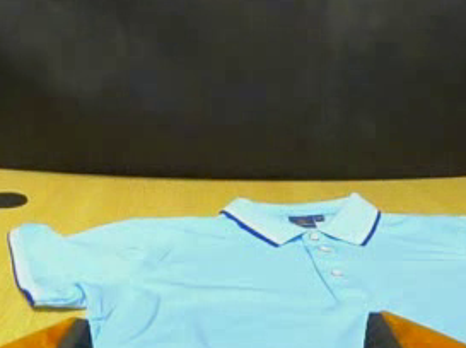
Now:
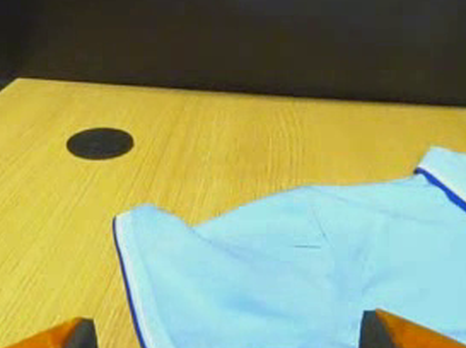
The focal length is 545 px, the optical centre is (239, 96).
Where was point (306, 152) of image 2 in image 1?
[145, 204]
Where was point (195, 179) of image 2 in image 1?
[70, 220]
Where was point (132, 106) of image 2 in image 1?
[30, 181]
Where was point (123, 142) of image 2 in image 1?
[20, 200]
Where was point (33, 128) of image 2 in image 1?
out of view
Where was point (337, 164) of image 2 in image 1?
[164, 210]
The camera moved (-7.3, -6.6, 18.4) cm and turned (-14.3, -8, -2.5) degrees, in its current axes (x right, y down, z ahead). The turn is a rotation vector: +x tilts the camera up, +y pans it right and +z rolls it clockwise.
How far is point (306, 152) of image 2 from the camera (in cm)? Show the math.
Match in image 1: (145, 204)
Lens distortion: too large to triangulate
Estimated depth ≈ 41.0 cm
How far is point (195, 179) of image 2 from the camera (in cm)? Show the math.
Match in image 1: (70, 220)
Lens distortion: too large to triangulate
Estimated depth ≈ 36.4 cm
